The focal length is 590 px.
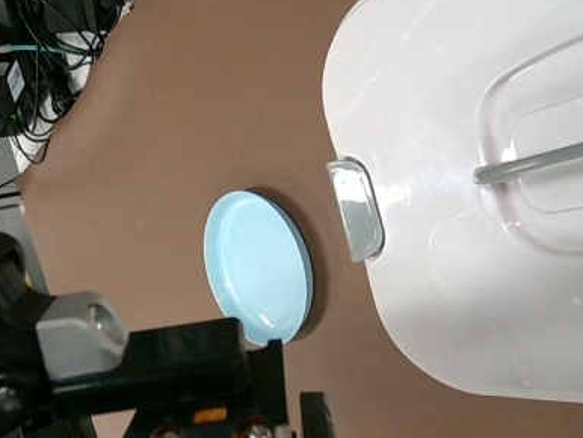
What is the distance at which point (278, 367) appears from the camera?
13.3 cm

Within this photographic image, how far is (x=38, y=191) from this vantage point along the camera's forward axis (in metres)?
1.185

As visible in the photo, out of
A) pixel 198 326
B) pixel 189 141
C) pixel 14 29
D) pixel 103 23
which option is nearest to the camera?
pixel 198 326

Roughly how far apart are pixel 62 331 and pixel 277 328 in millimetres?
575

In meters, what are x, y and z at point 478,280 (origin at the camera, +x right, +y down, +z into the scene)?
(0.100, 0.033, 0.317)

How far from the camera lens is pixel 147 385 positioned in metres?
0.120

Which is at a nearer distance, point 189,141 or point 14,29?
point 189,141

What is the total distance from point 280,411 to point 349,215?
0.835ft

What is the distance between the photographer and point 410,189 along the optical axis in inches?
13.18

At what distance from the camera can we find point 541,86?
0.902 feet

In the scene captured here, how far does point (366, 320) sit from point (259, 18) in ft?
1.097

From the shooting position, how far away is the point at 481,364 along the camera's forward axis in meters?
0.327

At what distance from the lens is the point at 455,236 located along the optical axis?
1.053ft

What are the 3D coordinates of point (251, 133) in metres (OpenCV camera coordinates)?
(-0.046, -0.097, 0.662)

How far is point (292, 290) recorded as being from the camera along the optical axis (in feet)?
2.132

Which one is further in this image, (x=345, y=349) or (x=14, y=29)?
(x=14, y=29)

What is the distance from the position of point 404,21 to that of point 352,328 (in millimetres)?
363

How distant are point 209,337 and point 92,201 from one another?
93.3cm

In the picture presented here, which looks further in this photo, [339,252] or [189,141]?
[189,141]

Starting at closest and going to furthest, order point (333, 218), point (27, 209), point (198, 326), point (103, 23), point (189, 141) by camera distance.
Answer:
point (198, 326) → point (333, 218) → point (189, 141) → point (103, 23) → point (27, 209)

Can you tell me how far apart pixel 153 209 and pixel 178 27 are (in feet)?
0.878

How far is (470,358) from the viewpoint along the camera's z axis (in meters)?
0.330

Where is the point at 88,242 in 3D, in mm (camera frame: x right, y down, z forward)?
(-371, 43, 1053)
